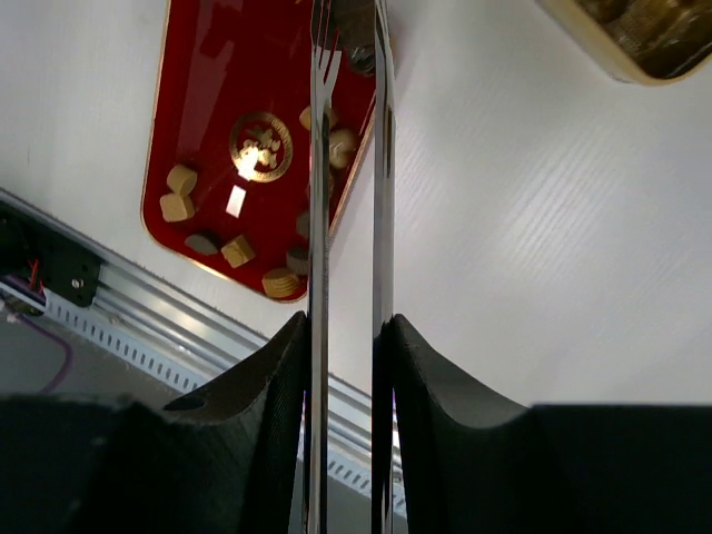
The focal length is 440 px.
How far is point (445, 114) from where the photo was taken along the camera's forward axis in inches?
12.15

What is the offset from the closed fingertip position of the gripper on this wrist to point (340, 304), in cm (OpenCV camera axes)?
(-1.2, 1.6, 24.7)

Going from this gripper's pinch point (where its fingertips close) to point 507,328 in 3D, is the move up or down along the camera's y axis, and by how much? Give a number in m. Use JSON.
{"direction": "down", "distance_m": 0.034}

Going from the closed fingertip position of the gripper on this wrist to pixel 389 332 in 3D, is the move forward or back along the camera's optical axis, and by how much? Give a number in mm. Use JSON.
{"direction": "back", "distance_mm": 18}

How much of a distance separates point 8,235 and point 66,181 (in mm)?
84

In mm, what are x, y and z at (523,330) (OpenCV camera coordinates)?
(139, 54, 364)

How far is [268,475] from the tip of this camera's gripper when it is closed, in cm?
8.2

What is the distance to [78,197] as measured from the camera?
1.373 ft

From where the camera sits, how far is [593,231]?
0.317 metres

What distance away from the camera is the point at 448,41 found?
11.38 inches

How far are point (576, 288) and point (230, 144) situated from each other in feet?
0.981

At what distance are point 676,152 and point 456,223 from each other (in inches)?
5.90

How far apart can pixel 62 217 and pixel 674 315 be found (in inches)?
21.85

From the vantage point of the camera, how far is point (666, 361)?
1.127 ft

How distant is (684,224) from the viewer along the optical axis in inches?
11.80

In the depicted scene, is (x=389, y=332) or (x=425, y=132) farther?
(x=425, y=132)

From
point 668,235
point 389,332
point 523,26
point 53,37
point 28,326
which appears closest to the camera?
point 389,332

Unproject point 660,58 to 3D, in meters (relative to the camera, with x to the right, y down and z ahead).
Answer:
(0.163, -0.112, 0.232)

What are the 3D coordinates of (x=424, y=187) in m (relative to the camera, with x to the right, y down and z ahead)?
(0.051, -0.061, 0.334)

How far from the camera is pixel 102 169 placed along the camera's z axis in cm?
39.9

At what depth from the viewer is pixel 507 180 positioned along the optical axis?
0.317m

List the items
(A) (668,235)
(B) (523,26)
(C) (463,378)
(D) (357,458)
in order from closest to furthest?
(C) (463,378), (B) (523,26), (A) (668,235), (D) (357,458)

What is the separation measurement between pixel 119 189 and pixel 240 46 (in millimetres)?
183

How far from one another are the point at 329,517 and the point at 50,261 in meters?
0.427

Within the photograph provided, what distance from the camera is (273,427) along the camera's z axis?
0.246ft

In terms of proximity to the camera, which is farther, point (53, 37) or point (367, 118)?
point (53, 37)

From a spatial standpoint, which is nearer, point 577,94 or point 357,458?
point 577,94
